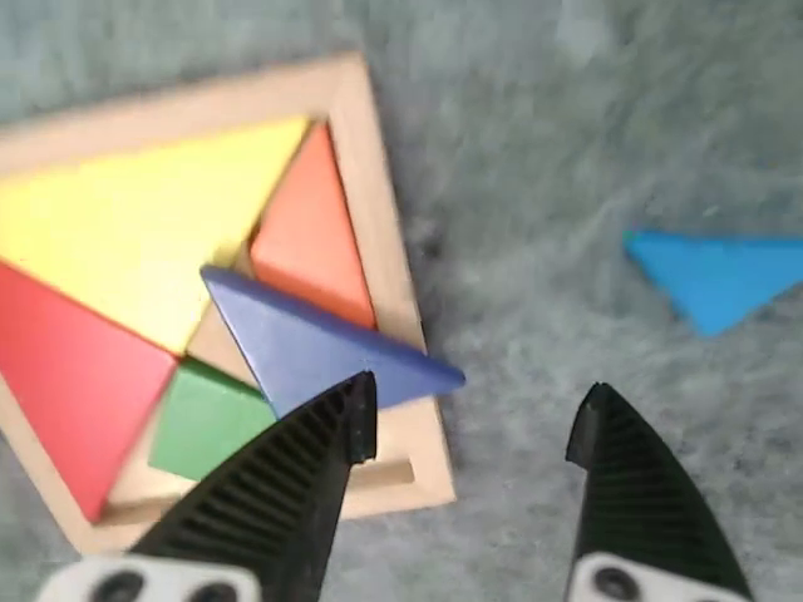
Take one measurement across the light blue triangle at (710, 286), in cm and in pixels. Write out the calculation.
Actual span ≈ 2.4 cm
Opposite edges: (708, 334), (713, 239)
Span in pixels = √((713 − 708)² + (334 − 239)²) = 95 px
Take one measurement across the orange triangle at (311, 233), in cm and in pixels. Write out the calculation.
Actual span ≈ 2.5 cm
Opposite edges: (249, 248), (350, 224)
Span in pixels = √((350 − 249)² + (248 − 224)²) = 104 px
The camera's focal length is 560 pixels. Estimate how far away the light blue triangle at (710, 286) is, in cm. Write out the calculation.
Depth = focal length × actual span ÷ span in pixels = 560 × 2.4 ÷ 95 = 14.1 cm
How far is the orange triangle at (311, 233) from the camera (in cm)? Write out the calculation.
Depth = focal length × actual span ÷ span in pixels = 560 × 2.5 ÷ 104 = 13.5 cm
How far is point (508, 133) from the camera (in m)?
0.13
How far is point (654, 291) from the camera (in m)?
0.15
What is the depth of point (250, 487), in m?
0.09
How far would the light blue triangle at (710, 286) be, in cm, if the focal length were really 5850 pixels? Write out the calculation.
Depth = focal length × actual span ÷ span in pixels = 5850 × 2.4 ÷ 95 = 147.8 cm
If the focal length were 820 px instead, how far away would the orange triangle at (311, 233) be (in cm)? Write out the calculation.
Depth = focal length × actual span ÷ span in pixels = 820 × 2.5 ÷ 104 = 19.7 cm
